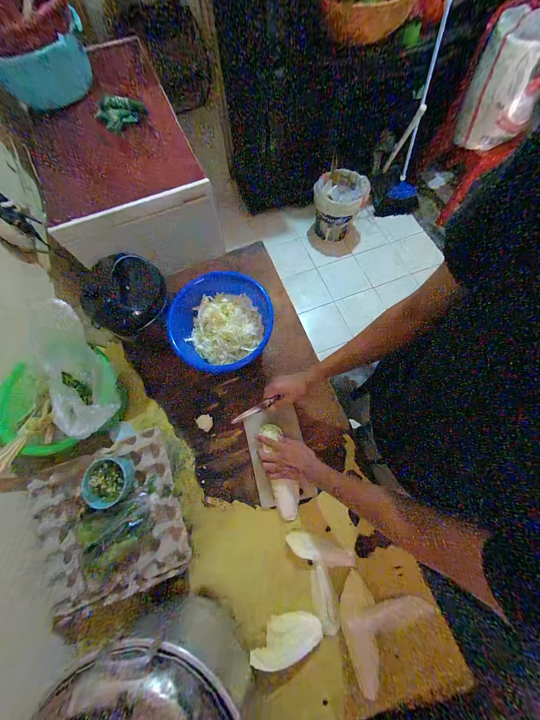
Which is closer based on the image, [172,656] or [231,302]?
[172,656]

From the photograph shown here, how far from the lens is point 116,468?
551 mm

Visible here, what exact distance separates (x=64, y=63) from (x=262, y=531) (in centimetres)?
111.5

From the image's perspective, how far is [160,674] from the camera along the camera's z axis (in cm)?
37.0

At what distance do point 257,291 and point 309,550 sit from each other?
67.7 centimetres

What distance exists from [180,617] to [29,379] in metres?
0.62

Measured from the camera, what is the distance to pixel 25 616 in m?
0.47

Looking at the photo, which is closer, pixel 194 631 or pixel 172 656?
pixel 172 656

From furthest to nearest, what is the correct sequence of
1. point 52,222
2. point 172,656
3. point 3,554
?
point 52,222 > point 3,554 > point 172,656

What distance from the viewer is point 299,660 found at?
50.2 centimetres

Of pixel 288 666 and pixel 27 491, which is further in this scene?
pixel 27 491

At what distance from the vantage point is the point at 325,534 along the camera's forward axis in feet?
1.96

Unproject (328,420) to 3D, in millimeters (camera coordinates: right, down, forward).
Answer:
(155, 159, 651)

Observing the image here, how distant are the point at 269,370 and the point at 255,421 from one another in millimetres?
149

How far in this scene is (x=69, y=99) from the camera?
0.57 m

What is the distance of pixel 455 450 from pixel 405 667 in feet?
1.47

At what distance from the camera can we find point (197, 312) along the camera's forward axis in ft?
2.30

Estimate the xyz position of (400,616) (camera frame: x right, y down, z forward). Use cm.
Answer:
(28.1, 55.4, 53.0)

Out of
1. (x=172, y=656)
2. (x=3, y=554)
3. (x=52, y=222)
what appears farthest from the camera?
(x=52, y=222)

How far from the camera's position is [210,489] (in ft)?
2.12

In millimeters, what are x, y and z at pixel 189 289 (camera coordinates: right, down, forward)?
(-221, -195, 673)

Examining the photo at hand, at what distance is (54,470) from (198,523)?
361mm

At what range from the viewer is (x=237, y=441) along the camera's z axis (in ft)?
2.27
